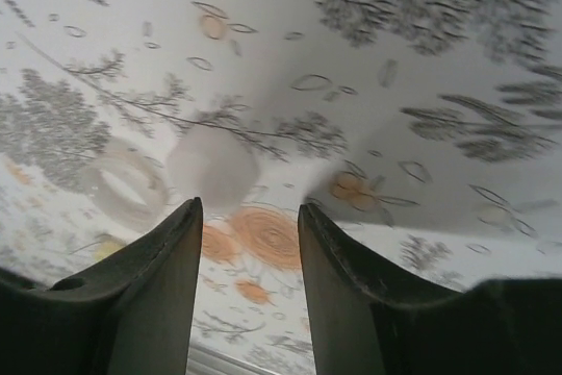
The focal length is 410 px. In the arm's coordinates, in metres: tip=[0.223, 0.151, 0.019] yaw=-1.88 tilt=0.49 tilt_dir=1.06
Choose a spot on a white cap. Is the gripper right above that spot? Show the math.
White cap: at (212, 167)
Going straight down, the gripper lands at: (261, 193)
Gap right in the picture ≈ -0.020 m
Gap up in the picture ≈ 0.005 m
Picture right, in the arm's axes = (cos(yaw), sin(yaw)) = (cos(-1.88), sin(-1.88)) = (-0.304, -0.953)
Picture up, in the arm's axes = (-sin(yaw), cos(yaw)) = (0.953, -0.304)
Move = gap right * picture right + gap up * picture up = -0.020 * (-0.304, -0.953) + 0.005 * (0.953, -0.304) = (0.011, 0.018) m
New position = tip + move = (0.223, 0.151) + (0.011, 0.018) = (0.234, 0.169) m
Distance to move = sqrt(0.011^2 + 0.018^2) = 0.021 m
Lined up (within 0.02 m)? 0.021 >= 0.02, so no
